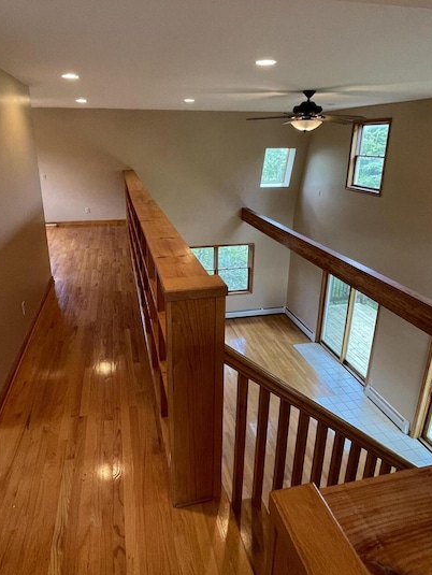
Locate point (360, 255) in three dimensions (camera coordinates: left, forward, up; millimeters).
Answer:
(-2451, 6171, 589)

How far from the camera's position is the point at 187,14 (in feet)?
4.98

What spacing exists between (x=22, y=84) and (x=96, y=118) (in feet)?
9.48

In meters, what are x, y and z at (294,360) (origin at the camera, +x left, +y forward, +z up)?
(-1.47, 6.93, -1.35)

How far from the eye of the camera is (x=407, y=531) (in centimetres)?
51

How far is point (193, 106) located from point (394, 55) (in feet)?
12.3

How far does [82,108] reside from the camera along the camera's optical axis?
18.4 ft

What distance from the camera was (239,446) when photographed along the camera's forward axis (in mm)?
1696

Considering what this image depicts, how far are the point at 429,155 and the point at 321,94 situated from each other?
167 cm

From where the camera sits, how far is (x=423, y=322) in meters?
3.13

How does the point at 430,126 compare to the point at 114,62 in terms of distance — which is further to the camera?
the point at 430,126

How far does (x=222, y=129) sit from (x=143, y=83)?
349 centimetres

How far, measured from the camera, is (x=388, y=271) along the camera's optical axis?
5567 mm

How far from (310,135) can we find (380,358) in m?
4.46

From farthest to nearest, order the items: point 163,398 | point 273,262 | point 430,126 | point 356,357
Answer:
point 273,262 > point 356,357 > point 430,126 > point 163,398

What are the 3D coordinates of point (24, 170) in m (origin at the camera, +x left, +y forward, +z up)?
(1.85, 3.18, 1.13)

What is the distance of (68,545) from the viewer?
1601 mm

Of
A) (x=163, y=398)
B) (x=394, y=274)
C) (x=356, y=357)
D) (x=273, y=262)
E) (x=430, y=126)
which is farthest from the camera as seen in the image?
(x=273, y=262)

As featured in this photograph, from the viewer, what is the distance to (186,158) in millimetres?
6631

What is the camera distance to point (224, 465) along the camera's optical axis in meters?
3.16

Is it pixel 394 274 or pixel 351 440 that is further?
pixel 394 274

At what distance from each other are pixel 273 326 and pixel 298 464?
6602mm
